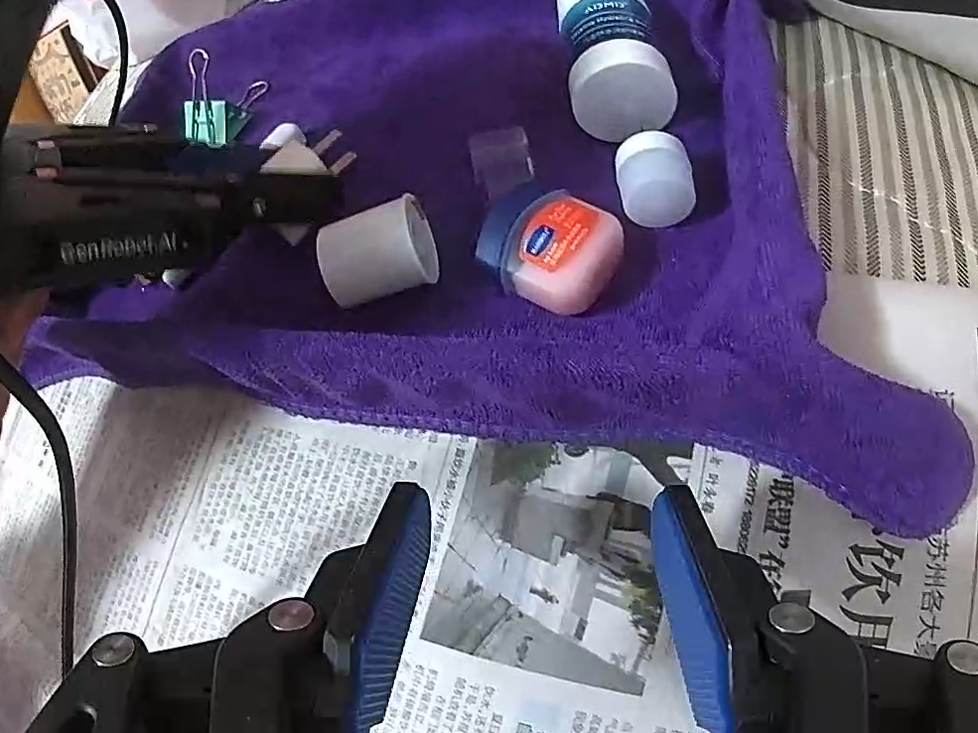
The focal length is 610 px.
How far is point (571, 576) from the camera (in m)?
0.148
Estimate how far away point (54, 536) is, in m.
0.188
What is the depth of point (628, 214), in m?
0.180
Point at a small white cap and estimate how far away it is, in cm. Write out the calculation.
Location: (653, 163)
Edges: (647, 132), (663, 227)
Span in the image = √((663 − 647)² + (227 − 132)²) = 96 px
Actual span ≈ 2.9 cm
Depth = focal length × actual span ÷ span in the image = 610 × 2.9 ÷ 96 = 18.4 cm
